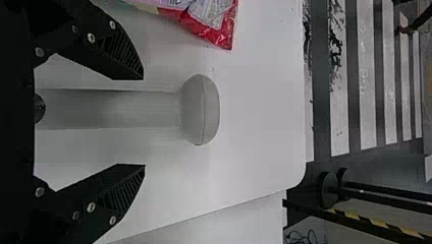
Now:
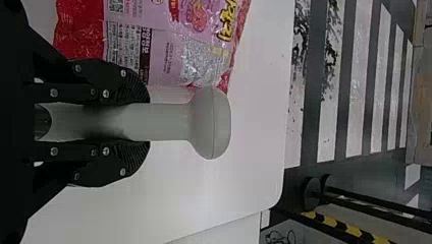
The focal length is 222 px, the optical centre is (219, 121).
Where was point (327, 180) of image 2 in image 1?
[344, 174]
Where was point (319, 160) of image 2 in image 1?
[333, 153]
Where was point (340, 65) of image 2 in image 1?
[346, 55]
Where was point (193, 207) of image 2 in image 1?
[202, 181]
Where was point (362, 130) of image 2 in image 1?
[375, 121]
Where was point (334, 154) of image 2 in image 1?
[349, 146]
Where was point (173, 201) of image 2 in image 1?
[177, 172]
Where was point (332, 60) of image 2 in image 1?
[337, 50]
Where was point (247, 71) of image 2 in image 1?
[254, 23]
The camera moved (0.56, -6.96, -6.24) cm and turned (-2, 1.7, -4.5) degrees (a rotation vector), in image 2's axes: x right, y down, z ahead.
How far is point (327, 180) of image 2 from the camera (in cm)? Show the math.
In image 1: (344, 174)
Lens distortion: small
With the camera's turn undone = (344, 174) rotated by (2, -1.7, 4.5) degrees = (330, 174)
Disparity in y = 174 − 180 = -6 px, too small to triangulate
Depth by eye ≈ 233.6 cm
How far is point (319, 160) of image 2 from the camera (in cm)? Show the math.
In image 1: (333, 153)
Lens distortion: small
With the camera's turn undone = (333, 153) rotated by (2, -1.7, 4.5) degrees = (322, 153)
Disparity in y = 153 − 160 = -7 px, too small to triangulate
Depth by eye ≈ 223.2 cm
